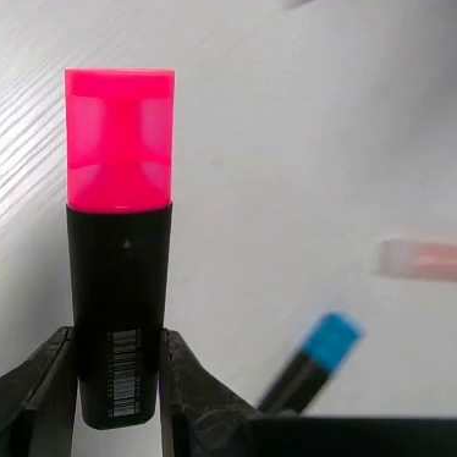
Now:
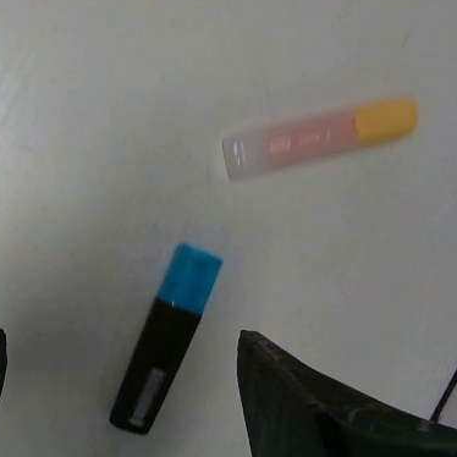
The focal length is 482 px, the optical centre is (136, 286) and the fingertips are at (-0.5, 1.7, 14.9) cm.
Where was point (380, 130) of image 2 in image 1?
out of view
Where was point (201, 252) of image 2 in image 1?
[345, 325]
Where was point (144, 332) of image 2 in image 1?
[285, 375]
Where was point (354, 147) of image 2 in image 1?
out of view
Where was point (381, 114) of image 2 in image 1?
out of view
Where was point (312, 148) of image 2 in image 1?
[445, 269]
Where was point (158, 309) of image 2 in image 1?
[299, 361]
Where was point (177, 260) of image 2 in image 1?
[326, 327]
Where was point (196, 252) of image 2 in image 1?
[342, 324]
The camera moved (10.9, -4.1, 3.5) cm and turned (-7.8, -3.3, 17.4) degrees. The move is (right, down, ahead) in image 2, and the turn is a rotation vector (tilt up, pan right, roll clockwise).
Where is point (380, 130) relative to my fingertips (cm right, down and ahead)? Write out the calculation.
Match in image 1: out of view, so can't triangulate
Depth ≈ 26.7 cm
Right of the camera ≈ 13.7 cm
Down from the camera ≈ -8.8 cm
From the fingertips = (right, down, depth) - fingertips = (13.7, -8.8, 26.7) - (-0.5, 1.7, 14.9) = (14.2, -10.5, 11.8) cm
Between the fingers? no
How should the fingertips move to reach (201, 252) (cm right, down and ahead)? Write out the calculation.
Match in image 1: (345, 325)
Lens distortion: small
Without the rotation = (345, 325) rotated by (7.8, 3.3, -17.4) degrees = (372, 190)
Shift in x = 372 - 201 = 171 px
Pixels from centre = 372 - 136 = 236 px
Depth = (focal length × move right - pixels from centre × move ahead) / shift = (482 × 10.9 - 236 × 3.5) / 171 = (5253.8 - 826) / 171 = 4427.8 / 171 = 25.9 cm
Right of the camera = (x - centre x) × depth / focal length = (201 - 136) × 25.9 / 482 = 3.5 cm
Down from the camera = (y - centre y) × depth / focal length = (252 - 286) × 25.9 / 482 = -1.8 cm
From the fingertips = (right, down, depth) - fingertips = (3.5, -1.8, 25.9) - (-0.5, 1.7, 14.9) = (4.0, -3.5, 11.0) cm
Between the fingers? no
